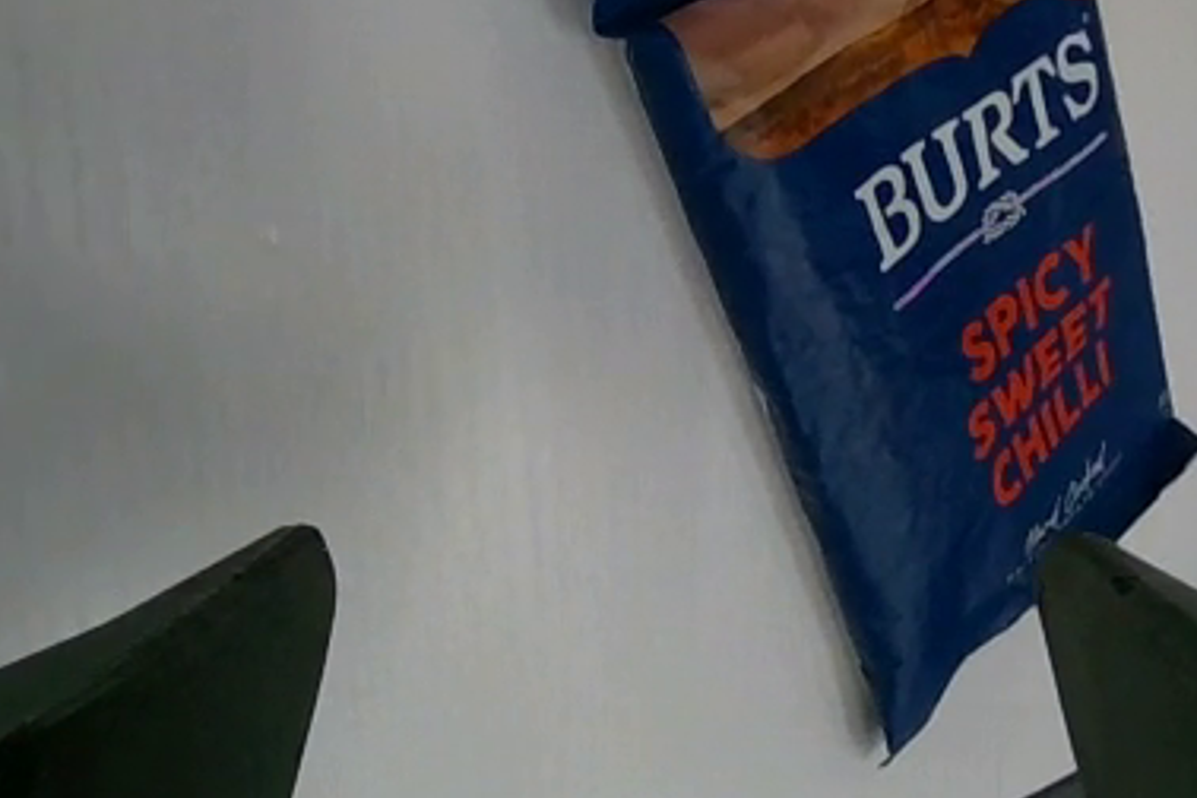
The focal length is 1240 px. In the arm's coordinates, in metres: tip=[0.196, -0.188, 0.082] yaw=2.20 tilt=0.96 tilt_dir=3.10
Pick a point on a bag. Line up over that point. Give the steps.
Bag: at (862, 33)
Going straight down, the gripper lands at: (399, 466)
Offset right in the image ≈ 0.085 m
Offset up in the image ≈ 0.076 m
Image right, in the arm's axes = (cos(yaw), sin(yaw)) = (cos(2.20), sin(2.20)) = (-0.589, 0.808)
Image up, in the arm's axes = (-sin(yaw), cos(yaw)) = (-0.808, -0.589)
Move = offset right × image right + offset up × image up = 0.085 × (-0.589, 0.808) + 0.076 × (-0.808, -0.589) = (-0.111, 0.024) m
New position = tip + move = (0.196, -0.188) + (-0.111, 0.024) = (0.085, -0.164) m
Distance to move = √((-0.111)² + 0.024²) = 0.114 m
Lined up before the move (within 0.02 m)? 0.114 ≥ 0.02, so no
